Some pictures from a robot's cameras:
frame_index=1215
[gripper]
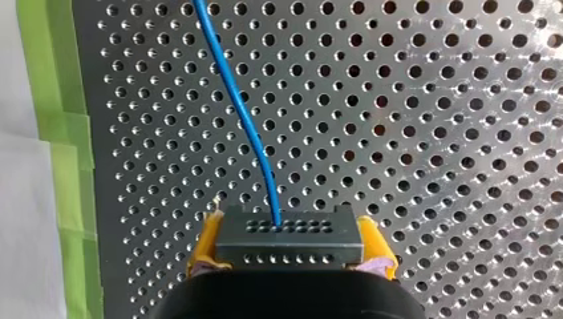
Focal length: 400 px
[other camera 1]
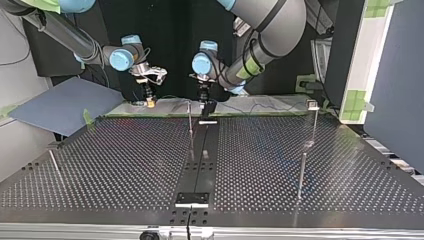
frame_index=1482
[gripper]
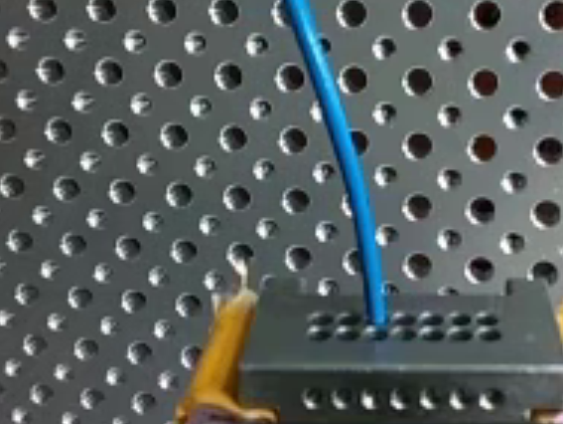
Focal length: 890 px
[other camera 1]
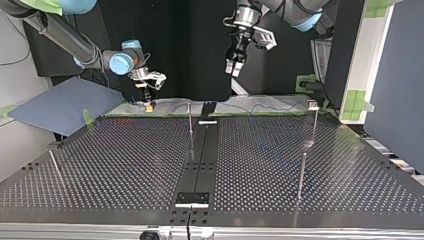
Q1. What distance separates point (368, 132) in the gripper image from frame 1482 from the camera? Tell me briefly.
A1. Approximately 27.8cm.

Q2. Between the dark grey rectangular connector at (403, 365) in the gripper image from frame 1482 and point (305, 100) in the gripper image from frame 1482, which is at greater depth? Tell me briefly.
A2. The more distant is point (305, 100) in the gripper image from frame 1482.

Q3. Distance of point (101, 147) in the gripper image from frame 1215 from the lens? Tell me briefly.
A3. Estimated at 33.5cm.

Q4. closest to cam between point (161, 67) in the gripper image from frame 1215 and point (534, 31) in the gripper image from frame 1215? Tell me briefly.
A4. Closer: point (534, 31) in the gripper image from frame 1215

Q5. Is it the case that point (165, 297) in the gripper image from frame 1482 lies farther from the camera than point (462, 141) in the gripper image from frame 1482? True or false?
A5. true

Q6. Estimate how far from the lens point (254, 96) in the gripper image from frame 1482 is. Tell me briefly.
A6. I'd estimate 28.5cm.

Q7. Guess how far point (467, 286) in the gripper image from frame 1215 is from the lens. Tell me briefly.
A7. The camera is 30.4cm from point (467, 286) in the gripper image from frame 1215.

